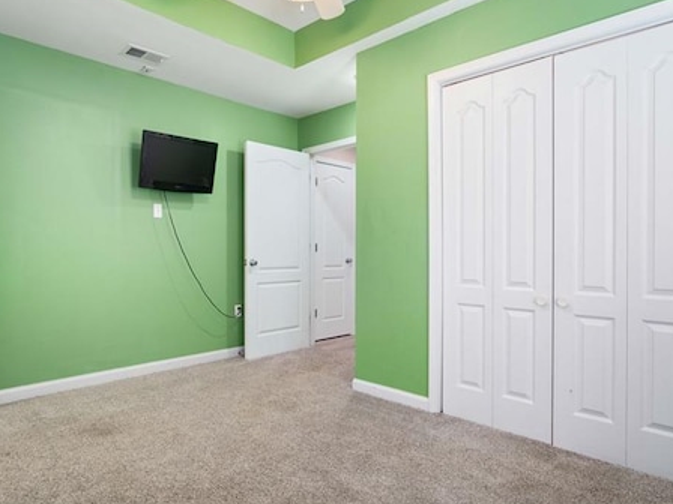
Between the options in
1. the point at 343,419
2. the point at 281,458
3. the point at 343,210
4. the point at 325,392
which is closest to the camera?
the point at 281,458

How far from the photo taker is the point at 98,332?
316 cm

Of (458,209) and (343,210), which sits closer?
(458,209)

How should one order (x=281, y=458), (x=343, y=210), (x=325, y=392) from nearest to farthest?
1. (x=281, y=458)
2. (x=325, y=392)
3. (x=343, y=210)

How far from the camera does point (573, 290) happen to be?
2418 mm

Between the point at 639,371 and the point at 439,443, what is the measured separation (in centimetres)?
101

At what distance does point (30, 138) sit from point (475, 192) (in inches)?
120

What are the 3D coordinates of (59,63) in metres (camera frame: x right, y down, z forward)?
(-2.06, -1.40, 2.94)

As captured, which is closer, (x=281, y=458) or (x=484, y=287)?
(x=281, y=458)

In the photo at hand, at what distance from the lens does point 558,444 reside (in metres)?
2.45

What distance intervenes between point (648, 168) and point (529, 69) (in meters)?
0.81

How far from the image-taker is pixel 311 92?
4.00 meters

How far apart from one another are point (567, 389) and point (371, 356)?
122 centimetres

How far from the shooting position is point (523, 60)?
2.56m

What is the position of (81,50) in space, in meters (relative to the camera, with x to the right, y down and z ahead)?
(-1.89, -1.50, 2.95)

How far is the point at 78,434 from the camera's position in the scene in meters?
2.27

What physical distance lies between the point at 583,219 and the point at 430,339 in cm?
111

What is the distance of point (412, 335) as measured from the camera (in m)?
2.99

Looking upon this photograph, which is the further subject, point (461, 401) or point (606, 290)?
point (461, 401)

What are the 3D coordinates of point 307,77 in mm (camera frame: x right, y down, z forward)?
(-266, -1491, 3638)

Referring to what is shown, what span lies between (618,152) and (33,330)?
3.71 m

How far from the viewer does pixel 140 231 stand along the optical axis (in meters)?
3.43

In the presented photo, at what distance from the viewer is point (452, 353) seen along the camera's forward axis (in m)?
2.85
